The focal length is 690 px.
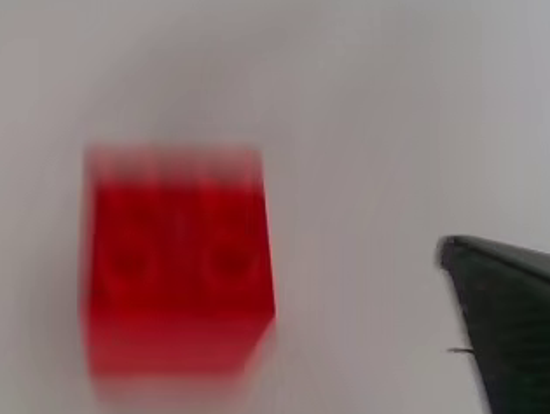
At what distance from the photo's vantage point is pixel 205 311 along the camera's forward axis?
0.116 meters

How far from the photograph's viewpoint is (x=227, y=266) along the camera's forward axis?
12.1 cm

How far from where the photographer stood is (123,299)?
0.114 metres

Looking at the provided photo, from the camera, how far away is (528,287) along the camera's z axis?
85 millimetres

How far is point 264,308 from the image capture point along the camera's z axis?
11.8 cm

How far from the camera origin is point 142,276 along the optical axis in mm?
117

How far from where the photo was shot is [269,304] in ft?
0.391
